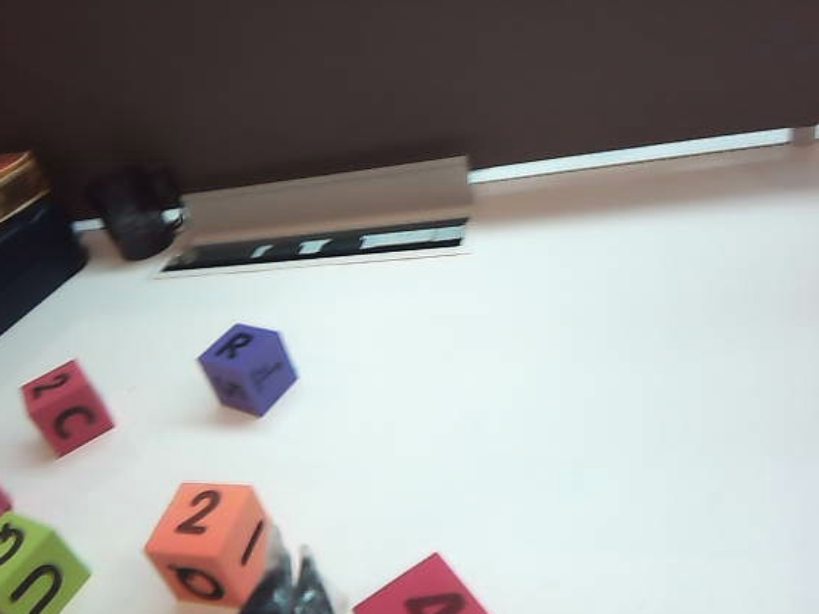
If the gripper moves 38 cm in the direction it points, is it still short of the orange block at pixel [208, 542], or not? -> No
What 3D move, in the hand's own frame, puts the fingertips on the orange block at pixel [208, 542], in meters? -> left: 0.079 / down: 0.227 / forward: 0.192
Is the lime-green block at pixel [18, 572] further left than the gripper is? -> Yes
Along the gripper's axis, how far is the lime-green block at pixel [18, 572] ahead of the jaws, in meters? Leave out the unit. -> 0.197
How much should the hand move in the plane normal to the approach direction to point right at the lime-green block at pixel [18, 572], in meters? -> left: 0.198 / down: 0.263
